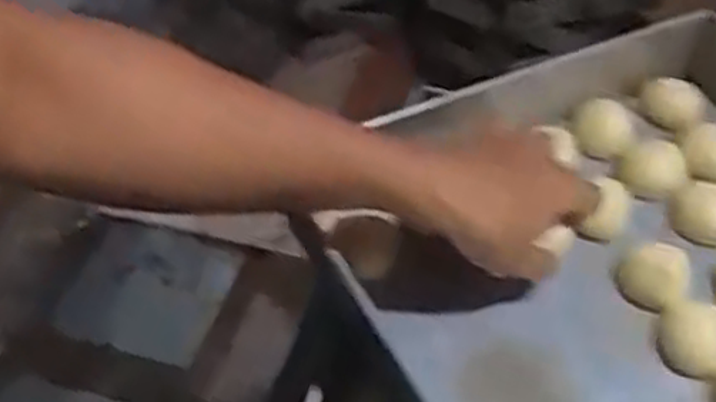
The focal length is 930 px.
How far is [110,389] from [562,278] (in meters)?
1.428

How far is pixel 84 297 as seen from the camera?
6.966 ft

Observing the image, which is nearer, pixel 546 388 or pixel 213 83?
pixel 213 83

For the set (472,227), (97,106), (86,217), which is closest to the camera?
(97,106)

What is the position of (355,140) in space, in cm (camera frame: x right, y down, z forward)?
(-0.1, -3.5, 54.5)

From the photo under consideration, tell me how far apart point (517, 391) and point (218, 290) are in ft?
4.817

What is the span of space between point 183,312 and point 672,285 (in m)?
1.491

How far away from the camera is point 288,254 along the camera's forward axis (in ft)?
6.617

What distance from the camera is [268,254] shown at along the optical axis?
2016 mm

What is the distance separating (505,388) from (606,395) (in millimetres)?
67

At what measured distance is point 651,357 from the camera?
24.75 inches

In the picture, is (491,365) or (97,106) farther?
(491,365)

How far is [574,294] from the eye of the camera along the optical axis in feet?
2.176

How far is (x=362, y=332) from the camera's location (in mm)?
577

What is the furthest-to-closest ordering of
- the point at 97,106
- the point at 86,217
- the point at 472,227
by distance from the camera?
1. the point at 86,217
2. the point at 472,227
3. the point at 97,106

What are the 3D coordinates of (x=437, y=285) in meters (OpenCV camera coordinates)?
(0.063, 0.067, 0.737)

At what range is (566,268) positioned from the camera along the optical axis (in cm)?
67.6

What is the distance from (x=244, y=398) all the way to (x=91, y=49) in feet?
4.491

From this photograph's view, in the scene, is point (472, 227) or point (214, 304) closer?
point (472, 227)

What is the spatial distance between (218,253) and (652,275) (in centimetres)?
151.6

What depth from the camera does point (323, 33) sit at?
272.8cm

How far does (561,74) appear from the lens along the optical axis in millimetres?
727

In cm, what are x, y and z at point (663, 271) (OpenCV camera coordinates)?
(21.5, 5.0, 64.1)
